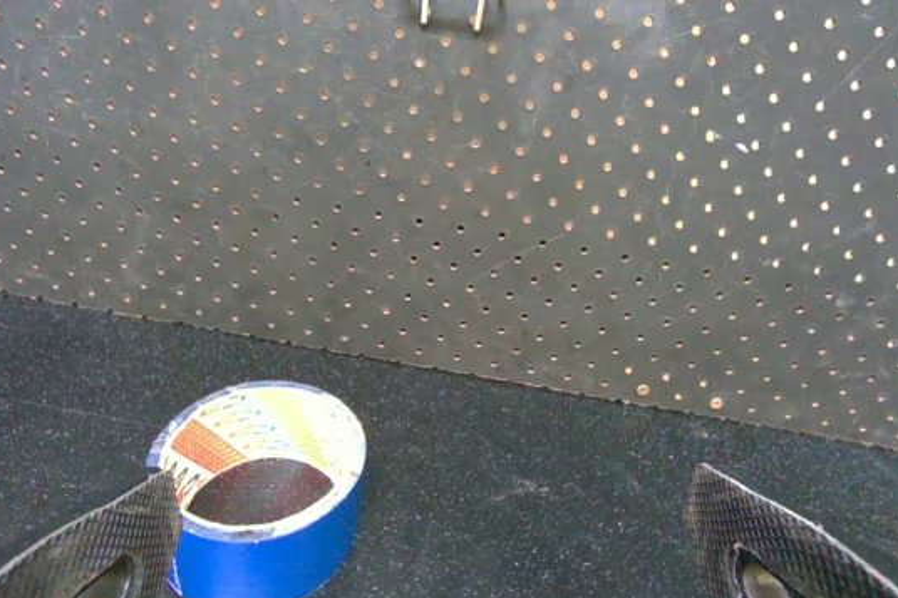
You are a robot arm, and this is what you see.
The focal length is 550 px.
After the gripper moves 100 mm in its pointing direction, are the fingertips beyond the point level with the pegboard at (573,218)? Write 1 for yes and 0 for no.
0
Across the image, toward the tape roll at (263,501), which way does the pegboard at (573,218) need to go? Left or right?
left
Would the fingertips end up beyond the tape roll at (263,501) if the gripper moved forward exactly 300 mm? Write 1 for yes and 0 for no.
1
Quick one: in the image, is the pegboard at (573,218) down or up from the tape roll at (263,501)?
up
